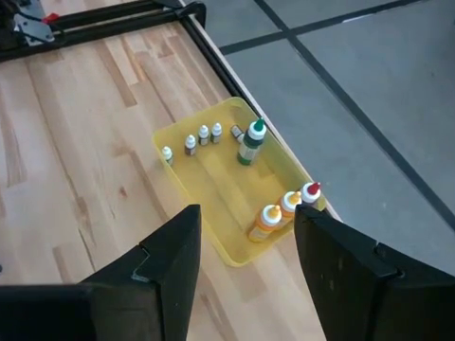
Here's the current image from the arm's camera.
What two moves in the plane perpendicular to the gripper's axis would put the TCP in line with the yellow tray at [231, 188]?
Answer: right by 0.2 cm, down by 17.2 cm
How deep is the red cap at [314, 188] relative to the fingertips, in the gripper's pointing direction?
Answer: ~31.9 cm
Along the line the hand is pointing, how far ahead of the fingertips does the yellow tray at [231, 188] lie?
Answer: ~40.8 cm
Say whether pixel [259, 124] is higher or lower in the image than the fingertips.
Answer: higher
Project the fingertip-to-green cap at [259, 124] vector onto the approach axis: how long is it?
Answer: ~39.1 cm
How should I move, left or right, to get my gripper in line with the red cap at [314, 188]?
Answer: right
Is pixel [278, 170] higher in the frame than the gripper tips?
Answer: yes
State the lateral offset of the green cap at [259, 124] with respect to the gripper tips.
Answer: right by 4.5 cm
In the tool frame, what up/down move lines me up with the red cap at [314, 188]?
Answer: down by 13.3 cm
